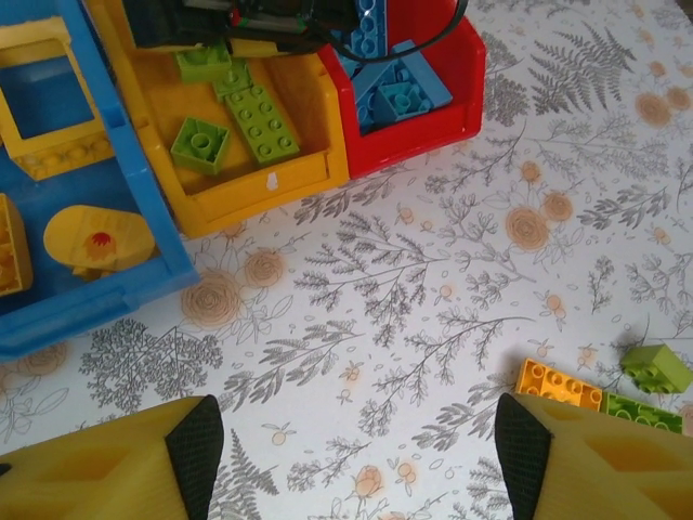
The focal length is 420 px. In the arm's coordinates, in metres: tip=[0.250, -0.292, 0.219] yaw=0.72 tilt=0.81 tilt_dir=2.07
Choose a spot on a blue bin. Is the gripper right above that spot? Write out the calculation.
Blue bin: pixel (108, 298)
Where the gripper would land: (291, 410)
Offset right in the image: about -0.105 m
Offset up in the image: about 0.059 m
Image right, in the arm's axes = (cos(yaw), sin(yaw)) = (cos(0.72), sin(0.72)) = (0.752, 0.659)
Image up, in the arm's axes = (-sin(yaw), cos(yaw)) = (-0.659, 0.752)
Move = offset right * image right + offset up * image up = -0.105 * (0.752, 0.659) + 0.059 * (-0.659, 0.752) = (-0.118, -0.025) m
Target = tip + move = (0.250, -0.292) + (-0.118, -0.025) = (0.132, -0.317) m
Distance to move = sqrt((-0.118)^2 + (-0.025)^2) = 0.121 m
Lined up (within 0.02 m)? 0.121 >= 0.02, so no
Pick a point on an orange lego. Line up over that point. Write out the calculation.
Orange lego: pixel (558, 386)
Where the gripper would land: (291, 410)
Offset right in the image: about 0.187 m
Offset up in the image: about 0.013 m
Image right, in the arm's axes = (cos(yaw), sin(yaw)) = (cos(0.72), sin(0.72)) = (0.752, 0.659)
Image up, in the arm's axes = (-sin(yaw), cos(yaw)) = (-0.659, 0.752)
Move = offset right * image right + offset up * image up = 0.187 * (0.752, 0.659) + 0.013 * (-0.659, 0.752) = (0.132, 0.133) m
Target = tip + move = (0.250, -0.292) + (0.132, 0.133) = (0.382, -0.159) m
Distance to move = sqrt(0.132^2 + 0.133^2) = 0.187 m
Lined up to begin with (within 0.02 m)? 0.187 >= 0.02, so no
